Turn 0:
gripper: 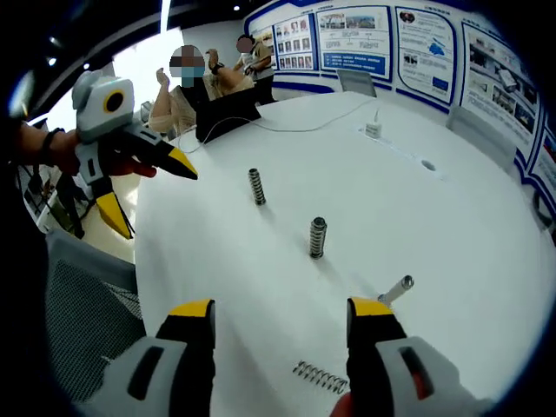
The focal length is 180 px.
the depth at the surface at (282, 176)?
Along the camera's viewing axis, the surface at (282, 176) is 31.7 centimeters out.

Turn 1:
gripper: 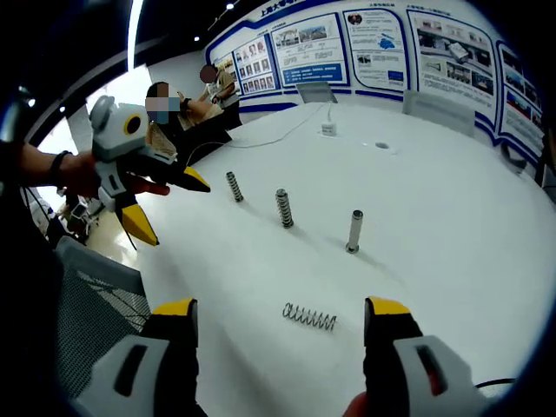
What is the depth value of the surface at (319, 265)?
The z-distance from the camera to the surface at (319, 265) is 20.4 centimeters.

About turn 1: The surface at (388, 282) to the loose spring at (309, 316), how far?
The actual distance between the surface at (388, 282) and the loose spring at (309, 316) is close to 9.4 centimeters.

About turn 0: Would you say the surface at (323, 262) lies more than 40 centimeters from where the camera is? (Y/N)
N

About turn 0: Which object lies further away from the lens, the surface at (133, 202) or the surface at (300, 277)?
Looking at the surface at (133, 202) and the surface at (300, 277), the one further back is the surface at (133, 202).

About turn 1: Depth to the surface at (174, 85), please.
The depth at the surface at (174, 85) is 285.4 centimeters.

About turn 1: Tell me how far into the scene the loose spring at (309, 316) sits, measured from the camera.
The distance from the camera to the loose spring at (309, 316) is 16.1 centimeters.

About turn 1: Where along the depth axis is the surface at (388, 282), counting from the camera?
The depth of the surface at (388, 282) is 16.7 centimeters.

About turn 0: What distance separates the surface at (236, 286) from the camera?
In camera coordinates, the surface at (236, 286) has a depth of 18.8 centimeters.

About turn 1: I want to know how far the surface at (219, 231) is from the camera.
The depth at the surface at (219, 231) is 28.0 centimeters.

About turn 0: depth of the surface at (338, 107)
From where the picture was taken, the surface at (338, 107) is about 61.6 centimeters away.

